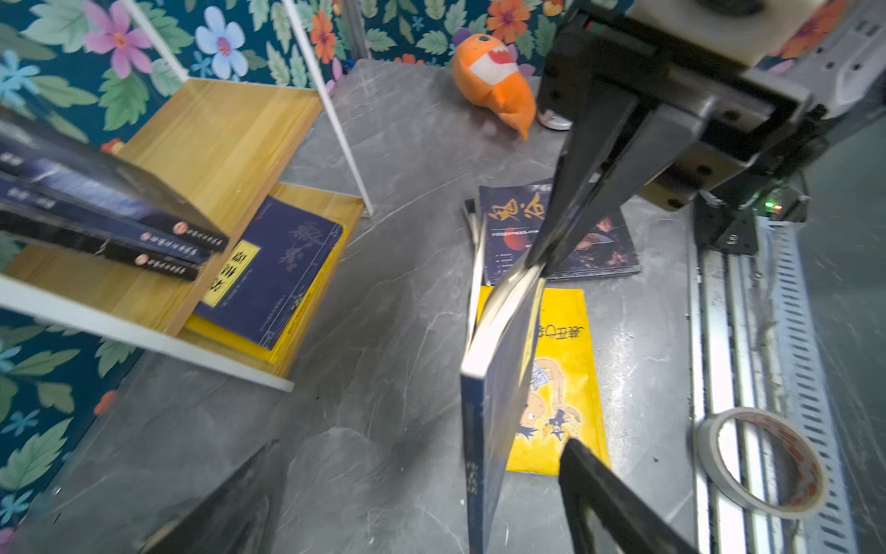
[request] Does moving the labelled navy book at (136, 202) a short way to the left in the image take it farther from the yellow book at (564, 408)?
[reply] Yes
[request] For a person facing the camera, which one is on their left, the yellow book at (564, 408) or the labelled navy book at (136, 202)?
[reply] The yellow book
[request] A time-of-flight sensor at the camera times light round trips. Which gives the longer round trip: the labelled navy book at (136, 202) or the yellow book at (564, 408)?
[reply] The yellow book
